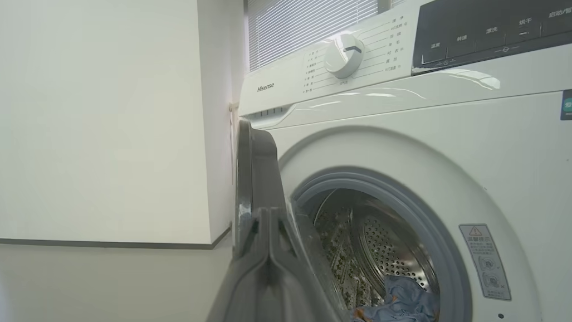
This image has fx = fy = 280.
**Question:** Estimate the camera's range to the surface at (543, 121).
1. 25 cm
2. 14 cm
3. 4 cm
4. 7 cm
**Answer:** 1.

**Question:** Estimate the camera's range to the white wall at (87, 110).
1. 181 cm
2. 85 cm
**Answer:** 1.

**Question:** Estimate the camera's range to the surface at (206, 73).
1. 23 cm
2. 46 cm
3. 186 cm
4. 93 cm
**Answer:** 3.

**Question:** Estimate the camera's range to the surface at (13, 196).
1. 982 cm
2. 186 cm
3. 324 cm
4. 564 cm
**Answer:** 2.

**Question:** Estimate the camera's range to the surface at (439, 49).
1. 32 cm
2. 16 cm
3. 66 cm
4. 8 cm
**Answer:** 1.

**Question:** Estimate the camera's range to the surface at (33, 205).
1. 185 cm
2. 341 cm
**Answer:** 1.

**Question:** What distance separates the surface at (22, 237) from the camera?
1. 346 cm
2. 187 cm
3. 101 cm
4. 55 cm
**Answer:** 2.

